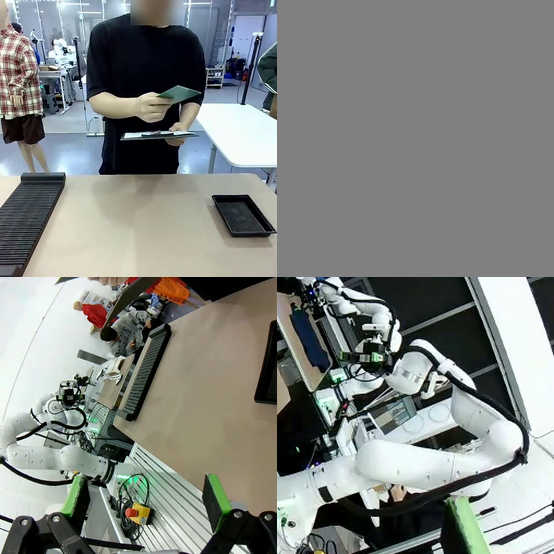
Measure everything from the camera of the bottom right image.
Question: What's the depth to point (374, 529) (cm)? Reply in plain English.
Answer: The camera sees point (374, 529) at a depth of 262.7 centimeters.

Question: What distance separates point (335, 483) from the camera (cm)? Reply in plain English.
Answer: The range from the camera to point (335, 483) is 102.4 centimeters.

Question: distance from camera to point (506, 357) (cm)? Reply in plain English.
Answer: The z-distance from the camera to point (506, 357) is 490.7 centimeters.

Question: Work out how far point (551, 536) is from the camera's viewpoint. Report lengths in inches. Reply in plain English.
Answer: From the lens, point (551, 536) is about 130.9 inches away.

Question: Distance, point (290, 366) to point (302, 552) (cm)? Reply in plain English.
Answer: A straight line from point (290, 366) to point (302, 552) would be 123.5 centimeters long.

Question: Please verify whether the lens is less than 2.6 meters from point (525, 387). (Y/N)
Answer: N

